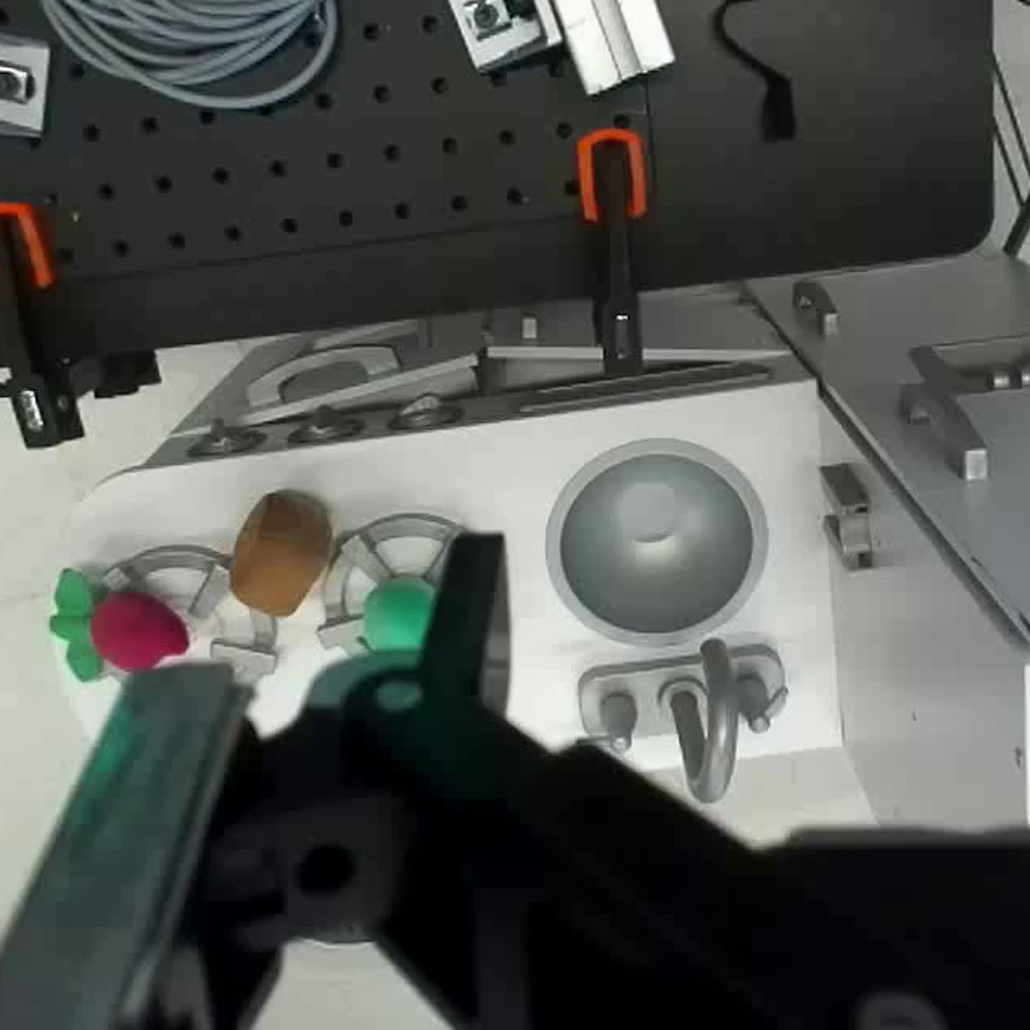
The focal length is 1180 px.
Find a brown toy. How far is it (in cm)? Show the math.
Pixel: (282, 541)
Opposite edges: (256, 609), (307, 494)
Apparent size = √((307 − 256)² + (609 − 494)²) = 126 px
Actual size ≈ 8.6 cm
Depth = focal length × actual size ÷ apparent size = 1180 × 8.6 ÷ 126 = 80.5 cm
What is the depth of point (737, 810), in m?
1.443
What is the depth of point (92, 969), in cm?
8.0
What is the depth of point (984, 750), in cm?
54.7
